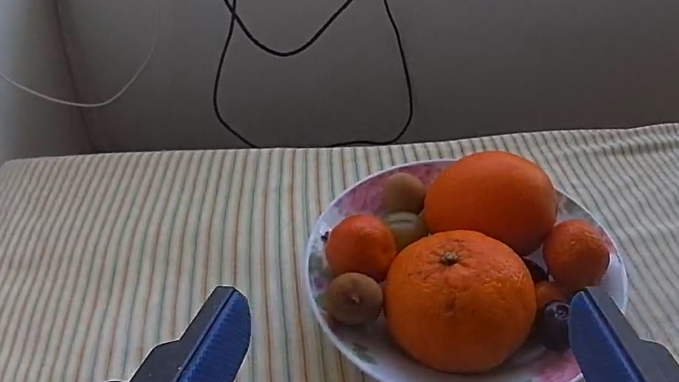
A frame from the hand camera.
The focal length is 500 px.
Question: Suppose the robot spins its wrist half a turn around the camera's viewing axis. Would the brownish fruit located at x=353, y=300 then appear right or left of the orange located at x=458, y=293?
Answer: right

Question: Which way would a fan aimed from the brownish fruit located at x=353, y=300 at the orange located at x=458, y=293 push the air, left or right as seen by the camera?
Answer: right

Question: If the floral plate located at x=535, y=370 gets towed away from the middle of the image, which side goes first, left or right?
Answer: right

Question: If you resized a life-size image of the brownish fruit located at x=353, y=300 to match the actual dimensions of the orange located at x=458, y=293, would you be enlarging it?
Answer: yes

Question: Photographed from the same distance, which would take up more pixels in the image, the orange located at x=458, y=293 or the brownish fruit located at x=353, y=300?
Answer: the orange

